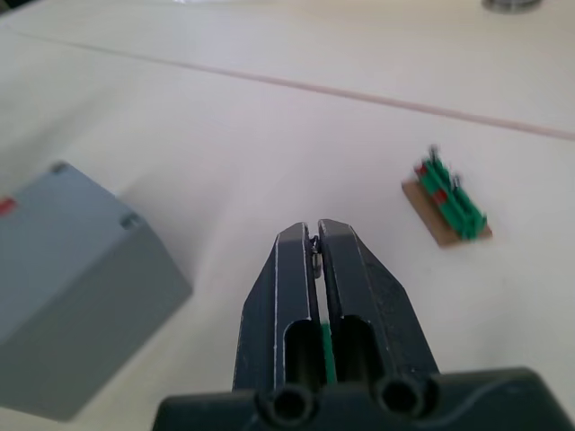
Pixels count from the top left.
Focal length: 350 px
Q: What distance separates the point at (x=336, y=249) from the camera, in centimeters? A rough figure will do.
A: 8 cm
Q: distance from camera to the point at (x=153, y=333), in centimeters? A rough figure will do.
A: 16 cm
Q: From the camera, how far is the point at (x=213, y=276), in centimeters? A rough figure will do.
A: 17 cm
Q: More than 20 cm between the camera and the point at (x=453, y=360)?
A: no
